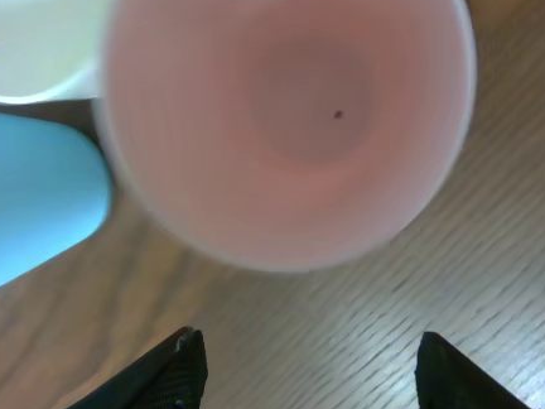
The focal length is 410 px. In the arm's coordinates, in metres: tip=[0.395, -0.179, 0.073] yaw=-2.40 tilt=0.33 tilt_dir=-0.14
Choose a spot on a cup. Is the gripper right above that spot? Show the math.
Cup: at (8, 178)
Spot straight below the gripper: (347, 263)
Error right in the picture: about -0.106 m
Error up in the picture: about 0.039 m
Picture right, in the arm's axes = (cos(yaw), sin(yaw)) = (cos(-2.40), sin(-2.40)) = (-0.737, -0.675)
Picture up, in the arm's axes = (-sin(yaw), cos(yaw)) = (0.675, -0.737)
Move = error right * picture right + error up * picture up = -0.106 * (-0.737, -0.675) + 0.039 * (0.675, -0.737) = (0.104, 0.043) m
Goal = tip + move = (0.395, -0.179) + (0.104, 0.043) = (0.499, -0.136) m
Length of the move = sqrt(0.104^2 + 0.043^2) = 0.113 m
Lined up (within 0.02 m)? 0.113 >= 0.02, so no
